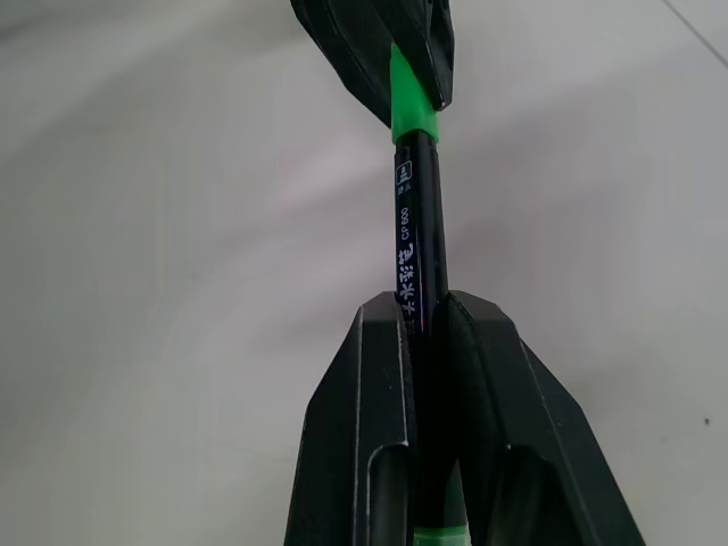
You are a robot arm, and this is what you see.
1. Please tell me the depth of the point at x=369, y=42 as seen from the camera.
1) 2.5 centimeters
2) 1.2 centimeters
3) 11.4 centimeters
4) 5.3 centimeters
3
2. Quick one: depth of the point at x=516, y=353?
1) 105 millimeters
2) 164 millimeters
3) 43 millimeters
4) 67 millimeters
4
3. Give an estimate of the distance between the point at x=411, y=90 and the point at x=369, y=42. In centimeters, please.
1.8 centimeters
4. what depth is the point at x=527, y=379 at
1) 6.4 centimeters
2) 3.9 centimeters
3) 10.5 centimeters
1
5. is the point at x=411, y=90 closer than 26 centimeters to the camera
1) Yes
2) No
1
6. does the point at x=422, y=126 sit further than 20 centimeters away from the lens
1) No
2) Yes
1
